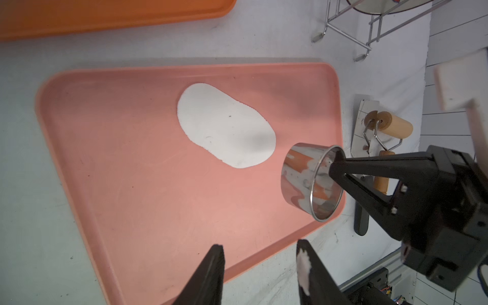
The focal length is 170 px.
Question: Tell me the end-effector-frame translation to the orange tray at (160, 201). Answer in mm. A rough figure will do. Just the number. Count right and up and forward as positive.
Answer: [-107, -55, 96]

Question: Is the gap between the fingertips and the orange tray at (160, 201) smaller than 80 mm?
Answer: Nope

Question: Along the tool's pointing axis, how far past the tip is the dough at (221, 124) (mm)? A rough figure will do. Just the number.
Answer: 158

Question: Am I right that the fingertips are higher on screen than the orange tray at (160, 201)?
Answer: Nope

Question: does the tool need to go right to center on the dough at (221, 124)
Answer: Nope

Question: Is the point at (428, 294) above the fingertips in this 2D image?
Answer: Nope

